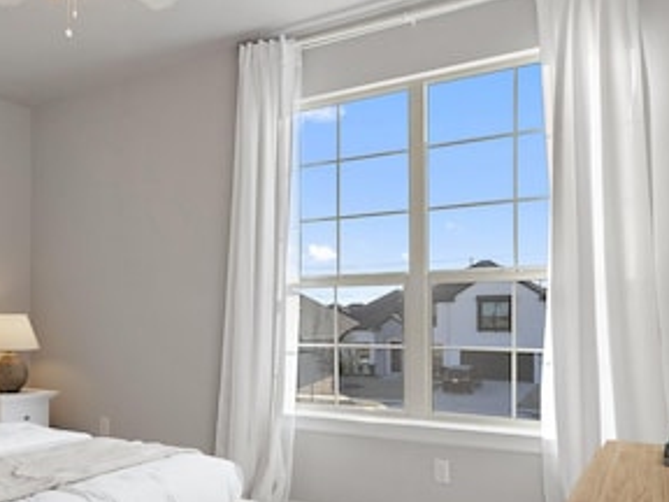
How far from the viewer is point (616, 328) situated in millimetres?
3171

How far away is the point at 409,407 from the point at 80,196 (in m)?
2.66

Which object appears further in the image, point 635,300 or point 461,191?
point 461,191

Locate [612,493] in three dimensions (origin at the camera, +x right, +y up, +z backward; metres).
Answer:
(0.69, -0.64, -1.88)

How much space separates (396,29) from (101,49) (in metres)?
1.68

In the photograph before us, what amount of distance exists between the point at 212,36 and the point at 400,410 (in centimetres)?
236

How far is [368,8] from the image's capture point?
385 cm

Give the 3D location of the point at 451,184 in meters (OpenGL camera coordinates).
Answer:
(0.55, 0.32, -3.77)

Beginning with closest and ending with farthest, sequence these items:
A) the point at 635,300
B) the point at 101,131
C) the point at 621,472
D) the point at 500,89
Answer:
the point at 621,472 → the point at 635,300 → the point at 500,89 → the point at 101,131

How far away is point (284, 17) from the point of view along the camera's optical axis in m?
3.86

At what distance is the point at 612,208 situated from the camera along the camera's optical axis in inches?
128

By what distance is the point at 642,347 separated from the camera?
3.12 metres

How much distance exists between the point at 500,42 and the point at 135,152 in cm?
222

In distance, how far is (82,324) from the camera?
176 inches

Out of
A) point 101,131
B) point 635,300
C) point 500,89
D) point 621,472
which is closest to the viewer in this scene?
point 621,472

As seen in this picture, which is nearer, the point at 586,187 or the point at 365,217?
the point at 586,187

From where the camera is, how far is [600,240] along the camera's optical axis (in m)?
3.27

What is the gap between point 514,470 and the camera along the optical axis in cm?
339

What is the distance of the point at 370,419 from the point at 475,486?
2.00 ft

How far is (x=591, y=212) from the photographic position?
129 inches

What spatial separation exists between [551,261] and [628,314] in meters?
0.38

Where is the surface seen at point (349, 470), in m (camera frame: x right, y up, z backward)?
(0.07, -1.21, -3.69)

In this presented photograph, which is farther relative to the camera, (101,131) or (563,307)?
(101,131)
